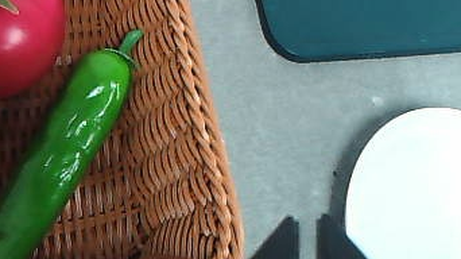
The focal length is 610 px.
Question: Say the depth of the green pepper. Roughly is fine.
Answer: approximately 28 centimetres

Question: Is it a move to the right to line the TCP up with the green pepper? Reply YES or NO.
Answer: NO

